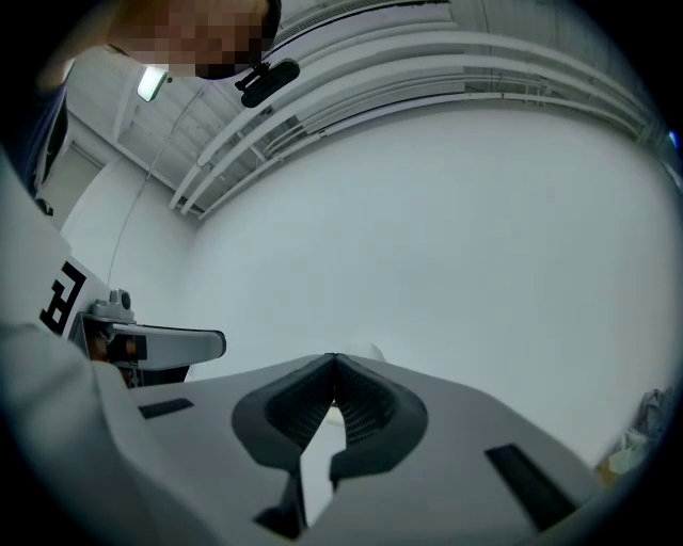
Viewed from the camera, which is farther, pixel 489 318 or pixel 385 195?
pixel 385 195

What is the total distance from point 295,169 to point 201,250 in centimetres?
119.6

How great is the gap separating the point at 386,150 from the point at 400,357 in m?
0.912

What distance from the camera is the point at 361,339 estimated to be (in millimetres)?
430

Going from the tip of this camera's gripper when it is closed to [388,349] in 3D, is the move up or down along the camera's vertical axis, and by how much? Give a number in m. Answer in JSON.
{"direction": "down", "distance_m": 0.144}

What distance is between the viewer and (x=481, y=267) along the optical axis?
0.356 meters

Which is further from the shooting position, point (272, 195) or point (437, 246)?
point (272, 195)

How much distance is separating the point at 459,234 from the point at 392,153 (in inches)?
21.92

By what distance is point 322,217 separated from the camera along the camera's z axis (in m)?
0.677

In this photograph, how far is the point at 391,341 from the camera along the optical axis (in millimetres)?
396

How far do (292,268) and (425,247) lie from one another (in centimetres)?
48.9

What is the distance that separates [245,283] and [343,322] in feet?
1.867

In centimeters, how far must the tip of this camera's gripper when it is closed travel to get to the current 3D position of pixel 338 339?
37.8

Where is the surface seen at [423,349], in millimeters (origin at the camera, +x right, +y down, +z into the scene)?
(201, 186, 355)

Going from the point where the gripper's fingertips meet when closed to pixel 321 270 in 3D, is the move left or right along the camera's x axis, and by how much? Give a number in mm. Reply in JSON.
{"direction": "left", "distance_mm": 66}

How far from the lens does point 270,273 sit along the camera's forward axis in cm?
68.5

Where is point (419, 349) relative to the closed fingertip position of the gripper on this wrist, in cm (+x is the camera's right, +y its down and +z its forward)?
(20.1, 13.4, 25.2)

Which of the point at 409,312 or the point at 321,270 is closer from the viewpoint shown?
the point at 409,312

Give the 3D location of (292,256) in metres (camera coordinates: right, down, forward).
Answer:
(-0.208, -0.076, 0.662)

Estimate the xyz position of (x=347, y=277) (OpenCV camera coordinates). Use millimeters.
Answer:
(17, 11, 520)

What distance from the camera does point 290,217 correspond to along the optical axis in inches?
30.71

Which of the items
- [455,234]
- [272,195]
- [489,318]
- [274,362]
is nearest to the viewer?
[489,318]

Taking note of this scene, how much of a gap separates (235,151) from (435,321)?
165.8cm

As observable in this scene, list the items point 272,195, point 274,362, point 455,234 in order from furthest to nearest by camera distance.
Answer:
point 272,195 > point 274,362 > point 455,234

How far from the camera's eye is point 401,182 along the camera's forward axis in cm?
57.5

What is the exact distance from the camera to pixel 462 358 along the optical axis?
0.306 metres

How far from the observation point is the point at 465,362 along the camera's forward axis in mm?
300
